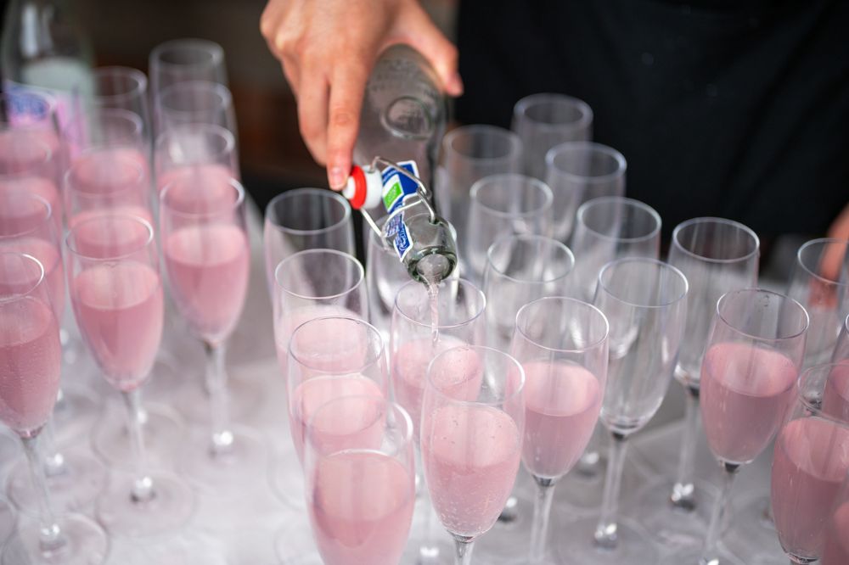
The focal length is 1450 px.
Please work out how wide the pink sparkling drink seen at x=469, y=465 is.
I'd say 46 mm.
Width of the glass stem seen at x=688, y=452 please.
About 8 mm across.
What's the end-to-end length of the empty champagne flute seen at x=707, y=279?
I make the empty champagne flute seen at x=707, y=279 about 192 mm.
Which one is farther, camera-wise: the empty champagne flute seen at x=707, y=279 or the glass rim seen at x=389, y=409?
It would be the empty champagne flute.
